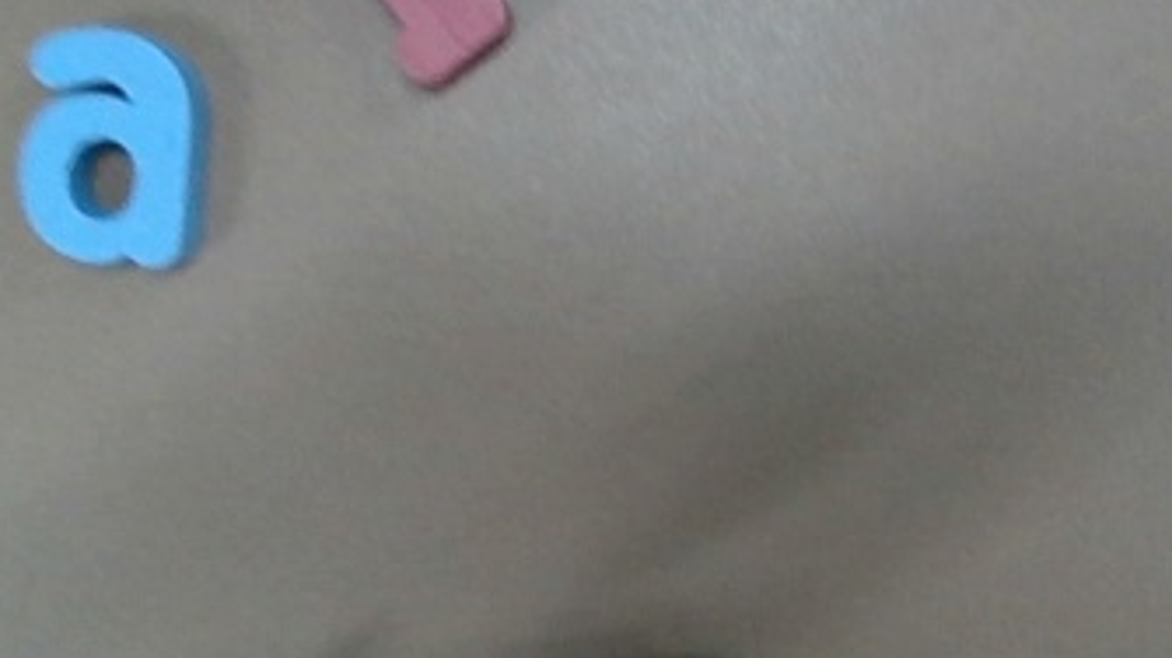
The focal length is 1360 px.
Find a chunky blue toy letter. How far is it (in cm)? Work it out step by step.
Position in the image: (127, 89)
Endpoints: (102, 265), (123, 28)
Span in the image = sqrt((123 - 102)**2 + (265 - 28)**2) = 238 px
Actual span ~ 3.3 cm
Distance = focal length * actual span / span in the image = 1360 * 3.3 / 238 = 18.9 cm
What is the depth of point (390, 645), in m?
0.200
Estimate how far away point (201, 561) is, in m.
0.198
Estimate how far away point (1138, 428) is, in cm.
20.0
